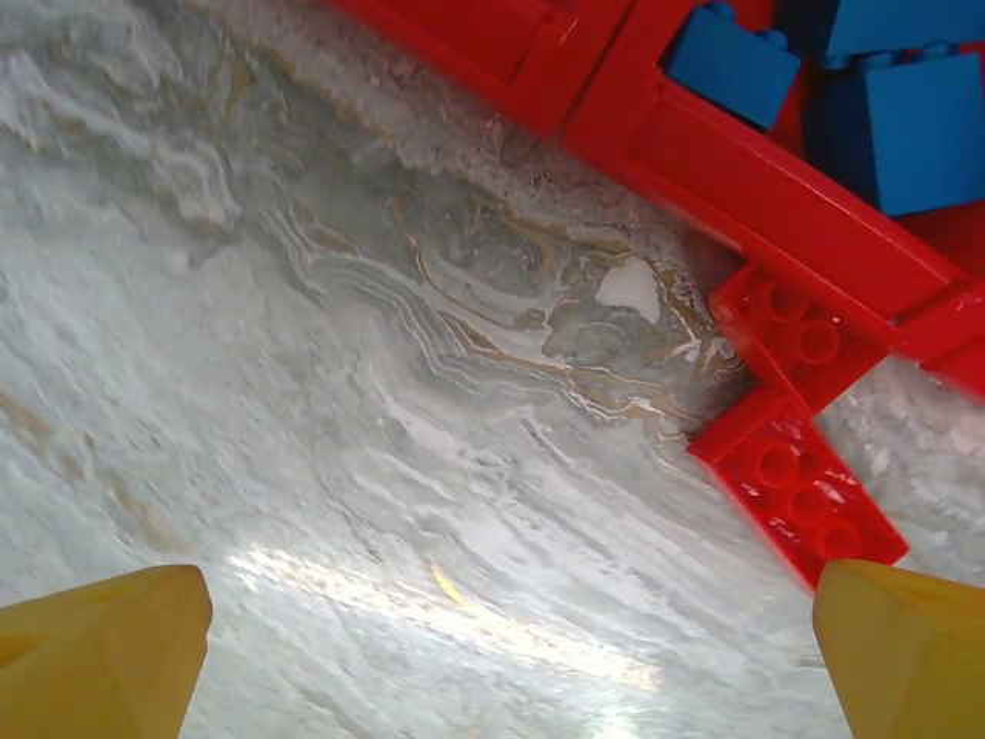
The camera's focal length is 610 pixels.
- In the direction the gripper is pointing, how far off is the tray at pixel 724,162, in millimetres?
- The approach depth from the fingertips to the tray at pixel 724,162 is about 86mm.
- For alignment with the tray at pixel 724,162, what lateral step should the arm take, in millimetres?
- Laterally, the tray at pixel 724,162 lies away from the gripper tips by 53mm to the right.
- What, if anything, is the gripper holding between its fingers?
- The gripper is not holding anything between its fingers.
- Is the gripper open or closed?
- The gripper is open.
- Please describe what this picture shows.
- The picture shows a marbled grey surface with two red toy bricks lying upside down beside a red container holding blue toy bricks, with the yellow fingers of a gripper at the lower edges.
